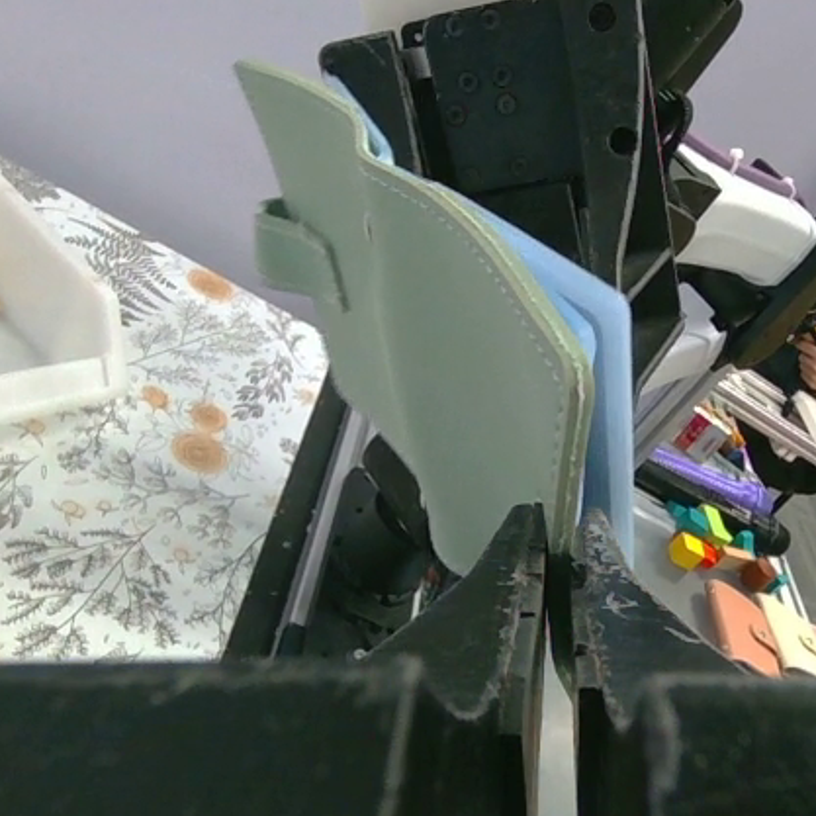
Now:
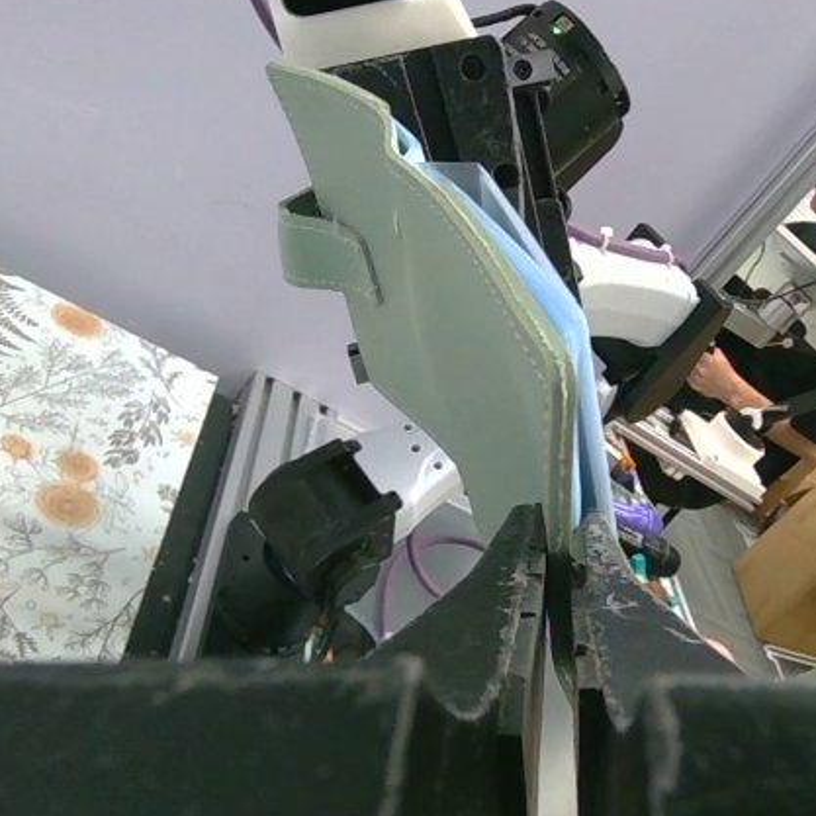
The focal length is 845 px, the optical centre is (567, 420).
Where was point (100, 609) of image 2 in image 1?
[226, 549]
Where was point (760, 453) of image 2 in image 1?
out of view
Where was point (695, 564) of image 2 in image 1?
[805, 554]
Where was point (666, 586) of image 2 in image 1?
[776, 570]
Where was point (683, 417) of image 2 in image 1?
[797, 398]
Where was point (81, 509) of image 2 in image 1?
[210, 457]
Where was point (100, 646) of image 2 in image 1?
[226, 583]
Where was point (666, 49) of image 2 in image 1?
[785, 5]
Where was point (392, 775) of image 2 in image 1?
on the gripper
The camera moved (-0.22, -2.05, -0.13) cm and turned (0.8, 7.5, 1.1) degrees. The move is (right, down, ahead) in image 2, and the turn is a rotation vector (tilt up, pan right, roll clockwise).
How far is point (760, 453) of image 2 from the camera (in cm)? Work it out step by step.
Match in image 1: out of view, so can't triangulate
Estimated depth ≈ 155.6 cm
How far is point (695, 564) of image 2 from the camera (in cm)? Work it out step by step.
Match in image 1: (805, 554)
Lens distortion: small
Without the rotation = (805, 554) rotated by (-0.8, -7.5, -1.1) degrees = (692, 559)
Parallax in y = 559 - 564 = -5 px, too small to triangulate
Estimated depth ≈ 341.0 cm
